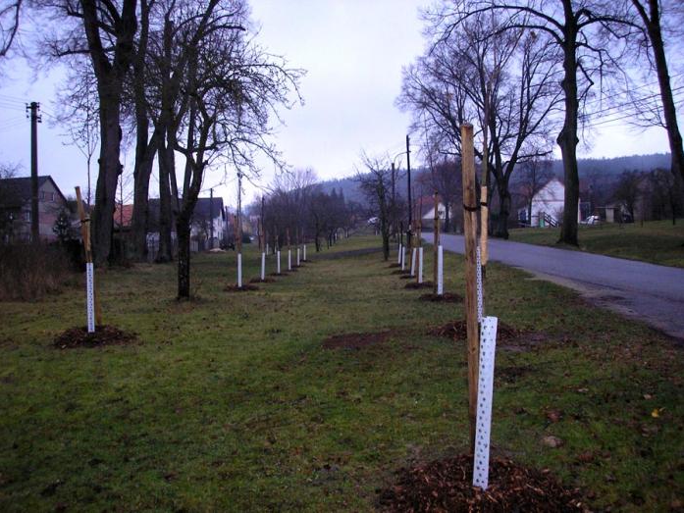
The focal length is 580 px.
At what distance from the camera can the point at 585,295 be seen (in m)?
11.2

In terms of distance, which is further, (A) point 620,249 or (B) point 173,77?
(A) point 620,249

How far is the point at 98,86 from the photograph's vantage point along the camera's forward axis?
1660 centimetres

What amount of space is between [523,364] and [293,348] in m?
3.09

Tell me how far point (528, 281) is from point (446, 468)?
11.2 meters

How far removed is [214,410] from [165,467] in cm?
126

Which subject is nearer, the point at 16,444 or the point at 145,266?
the point at 16,444

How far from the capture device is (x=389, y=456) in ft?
13.8

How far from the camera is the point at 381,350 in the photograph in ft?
24.4

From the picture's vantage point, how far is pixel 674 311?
889 centimetres

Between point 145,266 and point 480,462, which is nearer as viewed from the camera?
point 480,462

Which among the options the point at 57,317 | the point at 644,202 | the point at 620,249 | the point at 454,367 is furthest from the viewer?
the point at 644,202

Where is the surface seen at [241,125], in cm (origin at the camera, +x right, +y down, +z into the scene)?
(-243, -319, 1405)

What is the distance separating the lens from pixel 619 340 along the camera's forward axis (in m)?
6.92

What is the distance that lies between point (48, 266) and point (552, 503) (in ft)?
50.5

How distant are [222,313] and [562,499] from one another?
29.4 feet

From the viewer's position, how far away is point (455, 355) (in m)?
6.91

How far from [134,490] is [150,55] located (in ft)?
36.9

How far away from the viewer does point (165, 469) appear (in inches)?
164

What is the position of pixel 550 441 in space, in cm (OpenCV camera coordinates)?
(150, 134, 418)

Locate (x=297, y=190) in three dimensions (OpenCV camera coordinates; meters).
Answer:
(-4.95, -7.37, 64.87)

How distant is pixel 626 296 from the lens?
1088 centimetres

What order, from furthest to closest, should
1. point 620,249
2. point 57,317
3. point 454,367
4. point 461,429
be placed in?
point 620,249 > point 57,317 > point 454,367 > point 461,429
